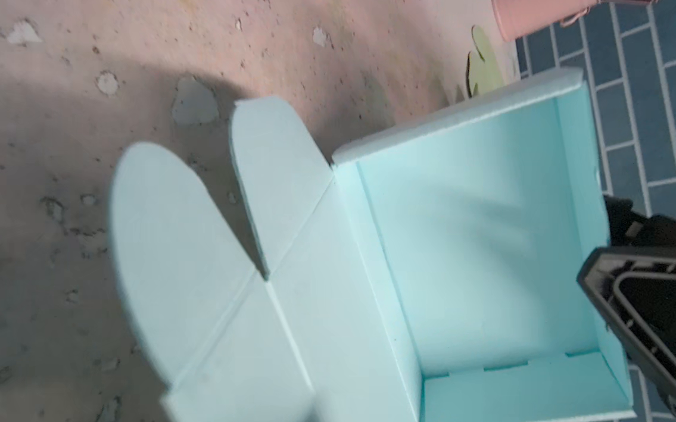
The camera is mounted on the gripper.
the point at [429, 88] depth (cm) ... 35.2
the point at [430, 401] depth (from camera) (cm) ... 24.0
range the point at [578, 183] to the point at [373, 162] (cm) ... 10.0
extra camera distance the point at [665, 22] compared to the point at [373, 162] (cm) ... 42.1
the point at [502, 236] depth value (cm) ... 22.2
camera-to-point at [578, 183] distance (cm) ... 20.3
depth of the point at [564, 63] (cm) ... 71.2
